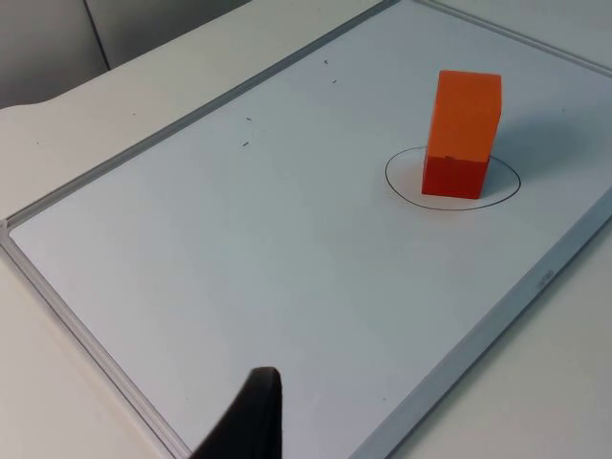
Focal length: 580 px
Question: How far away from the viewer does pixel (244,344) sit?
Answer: 44 cm

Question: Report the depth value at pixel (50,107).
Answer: 68 cm

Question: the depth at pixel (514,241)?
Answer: 49 cm

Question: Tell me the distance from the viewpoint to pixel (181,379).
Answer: 43 cm

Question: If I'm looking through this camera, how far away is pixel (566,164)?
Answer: 55 cm

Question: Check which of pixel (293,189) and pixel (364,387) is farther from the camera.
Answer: pixel (293,189)

